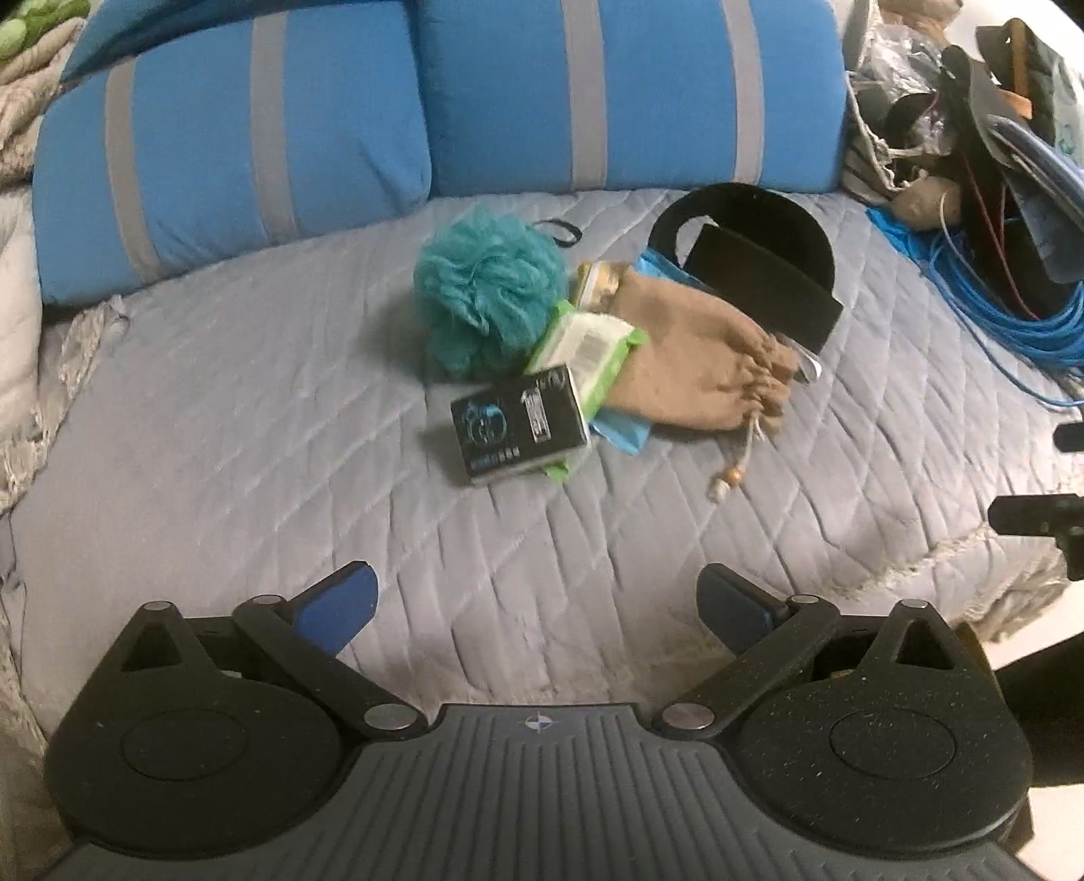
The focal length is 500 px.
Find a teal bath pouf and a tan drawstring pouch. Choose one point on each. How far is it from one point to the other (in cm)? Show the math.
Teal bath pouf: at (488, 292), depth: about 30.2 cm
Tan drawstring pouch: at (705, 366), depth: about 31.2 cm
Difference in the image plane: about 14.7 cm
Depth difference = 31.2 - 30.2 = 1.0 cm
Distance = sqrt(difference in the image plane^2 + depth difference^2) = sqrt(14.7^2 + 1.0^2) = 14.7 cm
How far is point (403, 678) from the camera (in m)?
0.243
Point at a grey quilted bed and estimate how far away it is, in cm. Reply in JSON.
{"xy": [238, 434], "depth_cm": 34.6}
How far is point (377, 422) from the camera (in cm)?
34.5
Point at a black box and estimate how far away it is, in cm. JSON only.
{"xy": [519, 424], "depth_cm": 28.4}
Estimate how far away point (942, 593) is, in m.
0.270
